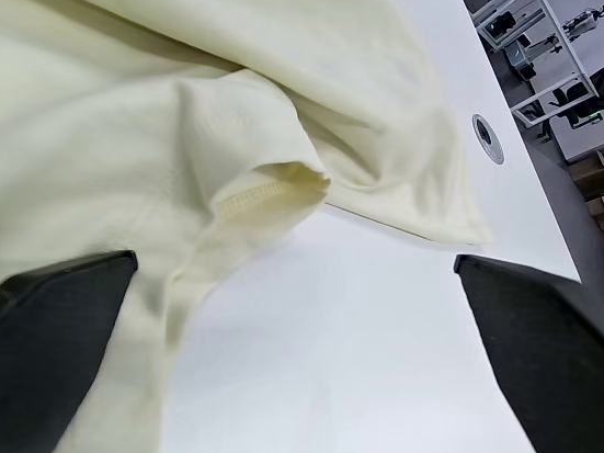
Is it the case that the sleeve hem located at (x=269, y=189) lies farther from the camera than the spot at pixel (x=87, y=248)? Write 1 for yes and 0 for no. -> 1
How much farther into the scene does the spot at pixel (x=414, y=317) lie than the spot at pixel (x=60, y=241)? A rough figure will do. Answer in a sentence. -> Measured from the camera, the spot at pixel (x=414, y=317) sits behind the spot at pixel (x=60, y=241) by 0.09 meters.
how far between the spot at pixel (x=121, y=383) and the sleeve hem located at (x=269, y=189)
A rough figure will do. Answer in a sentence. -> The distance separating the spot at pixel (x=121, y=383) and the sleeve hem located at (x=269, y=189) is roughly 0.08 meters.
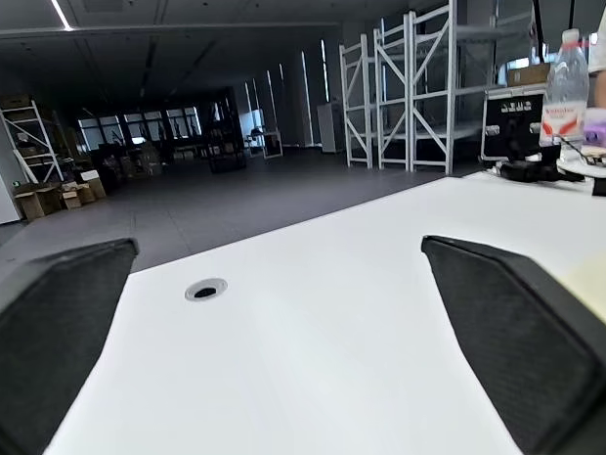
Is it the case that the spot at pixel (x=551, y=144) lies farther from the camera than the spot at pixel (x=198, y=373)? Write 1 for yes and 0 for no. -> 1
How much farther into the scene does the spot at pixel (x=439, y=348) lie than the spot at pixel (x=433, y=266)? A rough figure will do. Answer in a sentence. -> Measured from the camera, the spot at pixel (x=439, y=348) sits behind the spot at pixel (x=433, y=266) by 0.18 meters.
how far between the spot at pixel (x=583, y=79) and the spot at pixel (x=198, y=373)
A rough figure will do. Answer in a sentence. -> The distance separating the spot at pixel (x=583, y=79) and the spot at pixel (x=198, y=373) is roughly 0.97 meters.
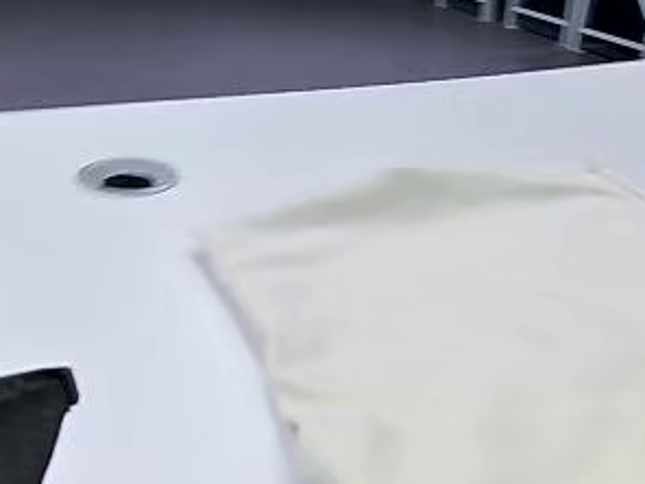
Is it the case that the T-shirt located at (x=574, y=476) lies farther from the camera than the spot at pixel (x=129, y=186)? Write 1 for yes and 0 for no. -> 0
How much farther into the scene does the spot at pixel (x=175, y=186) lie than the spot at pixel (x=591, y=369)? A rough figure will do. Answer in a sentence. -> Measured from the camera, the spot at pixel (x=175, y=186) sits behind the spot at pixel (x=591, y=369) by 0.17 meters.
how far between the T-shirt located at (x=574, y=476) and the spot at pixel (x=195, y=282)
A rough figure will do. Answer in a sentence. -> The distance separating the T-shirt located at (x=574, y=476) and the spot at pixel (x=195, y=282) is roughly 0.21 meters.
